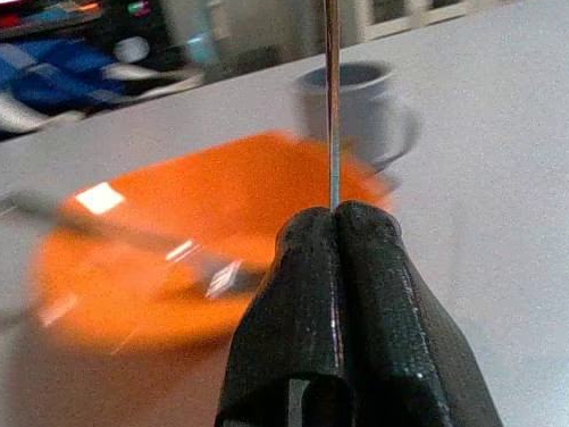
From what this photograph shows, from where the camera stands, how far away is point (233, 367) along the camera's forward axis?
6.5 cm

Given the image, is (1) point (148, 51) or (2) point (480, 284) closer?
(2) point (480, 284)

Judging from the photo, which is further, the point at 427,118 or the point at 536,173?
the point at 427,118

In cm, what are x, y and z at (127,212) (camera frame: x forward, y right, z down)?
(28.6, -9.7, -0.1)

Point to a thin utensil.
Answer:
[332, 52]

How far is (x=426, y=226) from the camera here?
0.300 m

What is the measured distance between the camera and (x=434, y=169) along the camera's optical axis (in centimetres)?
36.0

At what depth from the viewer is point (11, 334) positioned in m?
0.274

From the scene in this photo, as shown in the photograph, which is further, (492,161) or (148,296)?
(492,161)

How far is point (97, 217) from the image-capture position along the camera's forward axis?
275 millimetres

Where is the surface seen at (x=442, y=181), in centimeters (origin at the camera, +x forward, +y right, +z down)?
(34.3, 12.0, -2.5)

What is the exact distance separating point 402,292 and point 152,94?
2.604ft

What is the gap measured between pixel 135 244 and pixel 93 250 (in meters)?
0.024

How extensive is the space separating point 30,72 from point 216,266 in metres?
0.638

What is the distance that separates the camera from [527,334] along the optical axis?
214 mm

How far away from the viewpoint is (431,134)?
1.359 ft

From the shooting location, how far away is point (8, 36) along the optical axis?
0.887 m

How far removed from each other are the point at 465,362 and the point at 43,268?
220 millimetres
